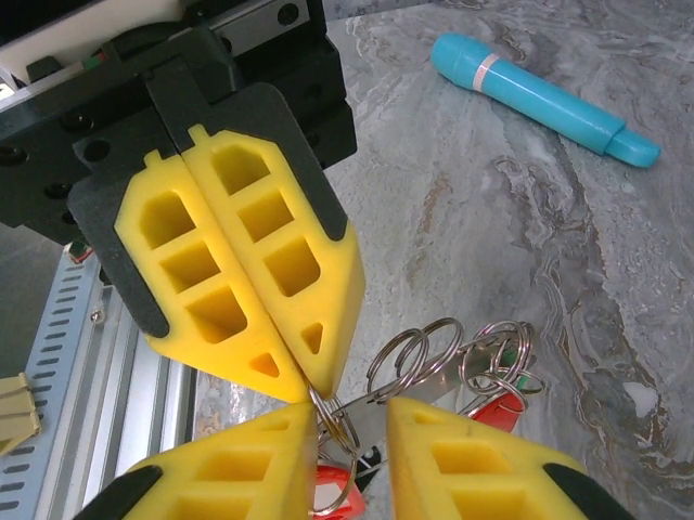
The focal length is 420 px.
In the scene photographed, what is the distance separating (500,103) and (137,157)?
413mm

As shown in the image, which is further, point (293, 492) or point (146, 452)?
point (146, 452)

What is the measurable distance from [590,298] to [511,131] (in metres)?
0.18

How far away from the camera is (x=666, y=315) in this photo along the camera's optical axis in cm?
29.0

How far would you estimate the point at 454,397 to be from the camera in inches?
10.91

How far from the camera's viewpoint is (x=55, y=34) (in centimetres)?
9.5

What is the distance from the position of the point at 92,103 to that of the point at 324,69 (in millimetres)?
64

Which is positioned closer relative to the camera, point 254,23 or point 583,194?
point 254,23

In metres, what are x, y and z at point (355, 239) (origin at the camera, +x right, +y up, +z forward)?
(0.001, 0.005, 0.096)

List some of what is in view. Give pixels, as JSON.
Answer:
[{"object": "keyring", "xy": [338, 425]}]

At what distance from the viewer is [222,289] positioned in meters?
0.09

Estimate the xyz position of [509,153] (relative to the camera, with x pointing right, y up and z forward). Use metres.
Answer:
(0.149, 0.099, 0.390)

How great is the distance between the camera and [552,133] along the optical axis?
397 mm

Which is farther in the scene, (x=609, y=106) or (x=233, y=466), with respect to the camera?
(x=609, y=106)

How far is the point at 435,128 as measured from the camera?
0.42 metres

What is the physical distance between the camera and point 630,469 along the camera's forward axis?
24.3cm

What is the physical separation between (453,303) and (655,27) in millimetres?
424

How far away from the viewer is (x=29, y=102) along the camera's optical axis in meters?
0.10
